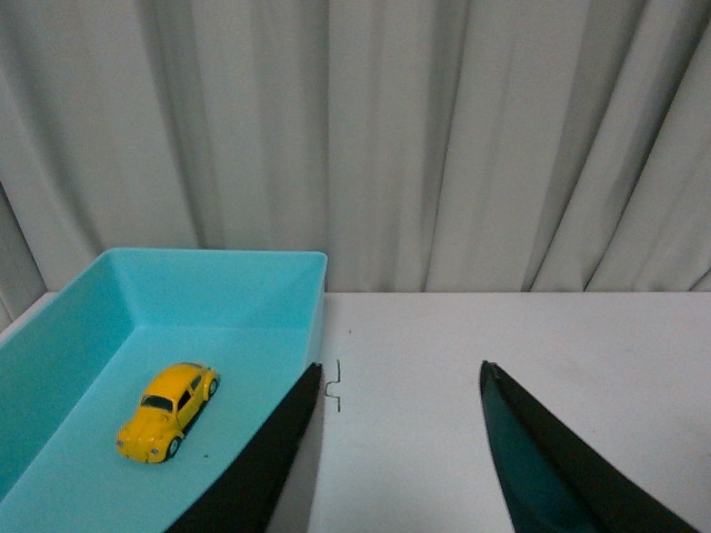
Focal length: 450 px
Which is nearer in depth, the yellow beetle toy near (167, 411) or the turquoise box near (133, 323)? Answer: The yellow beetle toy is nearer the lens.
how far away is pixel (299, 69) from the camera in this shot
[centimetres] Answer: The depth is 43.4 cm.
How far away from the viewer does pixel (24, 121) sit? [centimetres] Answer: Maybe 43.8 cm.
How far does the camera sit from pixel (29, 198)? [centimetres] Answer: 49.6 cm.
distance from camera to pixel (618, 56)? [centimetres] Answer: Close to 43.9 cm.
